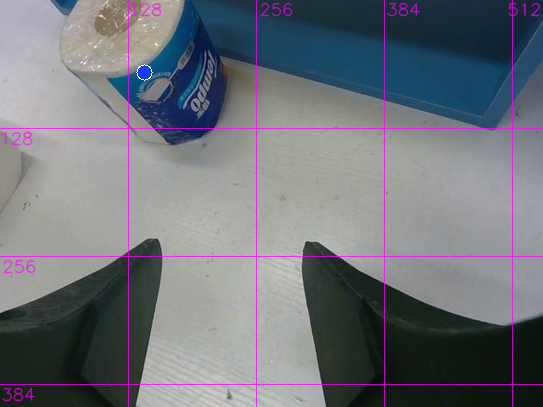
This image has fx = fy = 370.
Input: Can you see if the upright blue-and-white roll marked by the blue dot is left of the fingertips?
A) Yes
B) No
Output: A
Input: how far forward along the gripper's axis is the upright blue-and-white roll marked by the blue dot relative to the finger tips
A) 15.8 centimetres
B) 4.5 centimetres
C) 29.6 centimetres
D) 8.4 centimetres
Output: A
